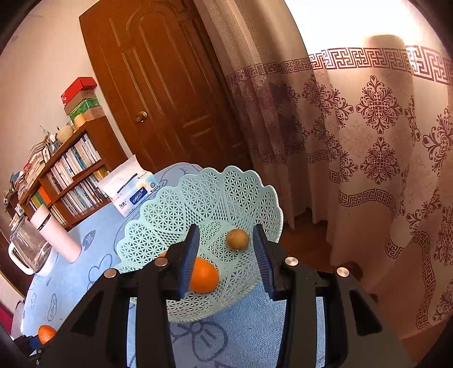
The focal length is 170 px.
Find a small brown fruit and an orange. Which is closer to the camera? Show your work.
Small brown fruit: pixel (237, 239), depth ≈ 19.2 cm
Orange: pixel (203, 275), depth ≈ 15.4 cm
Depths: 15.4 < 19.2
Answer: orange
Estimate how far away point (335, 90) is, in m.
0.30
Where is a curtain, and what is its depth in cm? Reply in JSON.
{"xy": [367, 127], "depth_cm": 30.2}
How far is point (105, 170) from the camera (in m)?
0.95
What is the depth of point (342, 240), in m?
0.52
